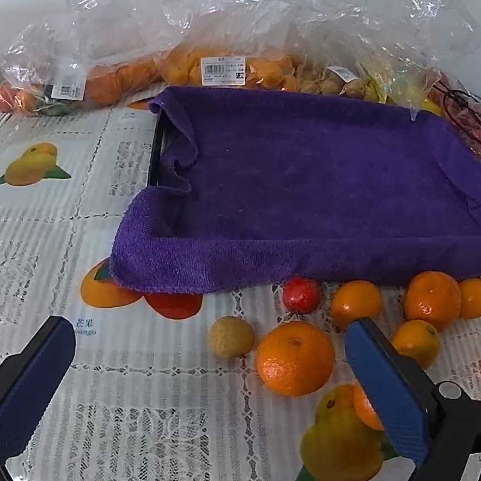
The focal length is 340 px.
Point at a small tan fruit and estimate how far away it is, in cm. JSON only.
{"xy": [231, 337], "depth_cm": 17.6}
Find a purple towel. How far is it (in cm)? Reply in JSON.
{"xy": [326, 185], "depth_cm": 28.2}
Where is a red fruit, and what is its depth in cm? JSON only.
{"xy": [300, 294], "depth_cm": 19.4}
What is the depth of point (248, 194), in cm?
26.8
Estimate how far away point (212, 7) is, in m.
0.25
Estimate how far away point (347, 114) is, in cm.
34.1
